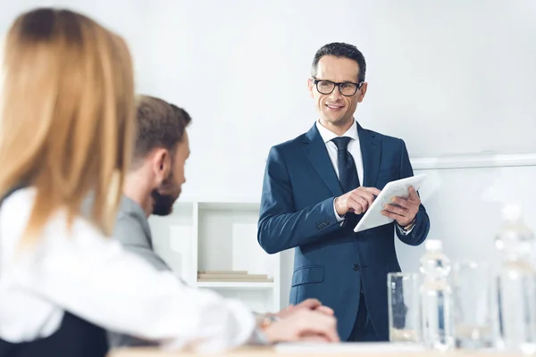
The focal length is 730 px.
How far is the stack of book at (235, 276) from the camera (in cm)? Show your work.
Endpoints: (197, 278), (271, 279)
Actual size ≈ 33.4 cm
Size in pixels = √((271 − 197)² + (279 − 278)²) = 74 px
Distance from the camera = focal length × actual size / size in pixels = 730 × 33.4 / 74 = 329.5 cm
